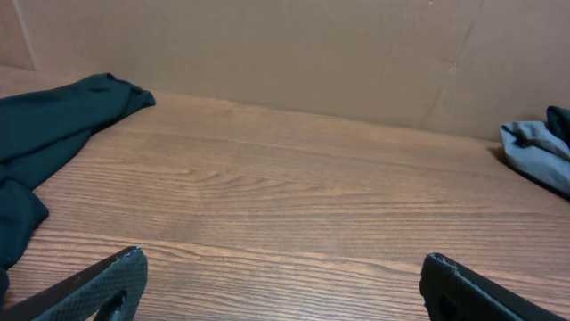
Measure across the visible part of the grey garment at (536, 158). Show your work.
Physical size ≈ 8.6 cm
Edge pixels: (528, 174), (550, 132)
Size in the image = √((550 - 528)² + (174 - 132)²) = 47 px
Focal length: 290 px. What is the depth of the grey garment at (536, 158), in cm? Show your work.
Depth = focal length · physical size / size in the image = 290 · 8.6 / 47 = 53.1 cm
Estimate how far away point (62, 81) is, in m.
0.539
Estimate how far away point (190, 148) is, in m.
0.428
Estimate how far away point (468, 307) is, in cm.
7.2
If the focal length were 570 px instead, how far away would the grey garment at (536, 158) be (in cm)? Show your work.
Depth = focal length · physical size / size in the image = 570 · 8.6 / 47 = 104.3 cm
